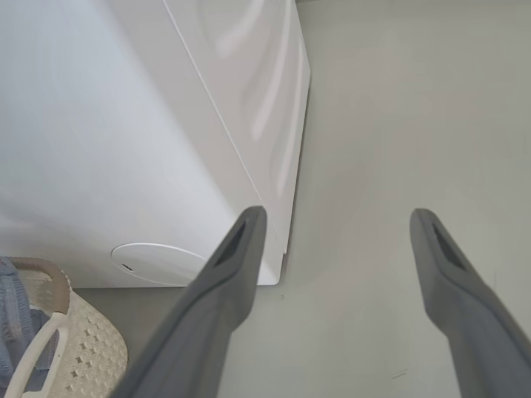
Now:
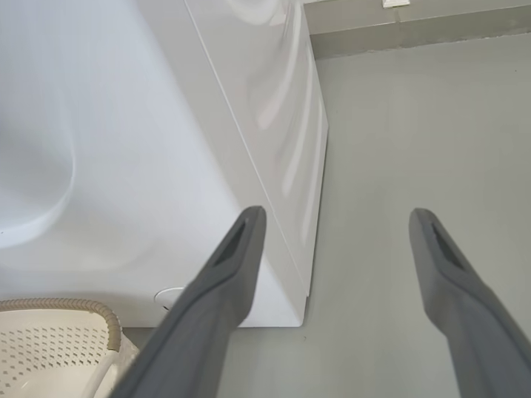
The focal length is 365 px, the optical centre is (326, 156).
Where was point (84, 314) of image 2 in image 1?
[25, 272]
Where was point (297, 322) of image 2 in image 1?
[273, 280]
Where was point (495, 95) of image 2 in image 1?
[492, 39]
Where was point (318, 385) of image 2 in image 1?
[295, 346]
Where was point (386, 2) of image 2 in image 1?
out of view
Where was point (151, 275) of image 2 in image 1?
[101, 232]
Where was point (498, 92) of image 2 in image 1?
[494, 37]
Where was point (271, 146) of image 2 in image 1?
[235, 82]
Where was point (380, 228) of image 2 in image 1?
[364, 181]
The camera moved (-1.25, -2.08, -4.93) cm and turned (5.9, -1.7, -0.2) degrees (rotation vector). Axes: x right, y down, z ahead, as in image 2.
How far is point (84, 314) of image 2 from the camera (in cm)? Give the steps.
In image 1: (25, 272)
Lens distortion: too large to triangulate
Depth ≈ 37.9 cm
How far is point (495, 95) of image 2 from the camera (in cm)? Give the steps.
In image 1: (492, 39)
Lens distortion: small
Without the rotation = (492, 39) rotated by (-5.9, 1.7, 0.2) degrees = (501, 79)
Shift in y = 79 - 95 = -16 px
Pixels from centre = 79 - 156 = -77 px
Depth = (focal length × move down - pixels from centre × move ahead) / shift = (365 × (-2.08) - (-77) × (-4.93)) / (-16) = (-759.2 - 379.61) / (-16) = -1138.81 / (-16) = 71.2 cm
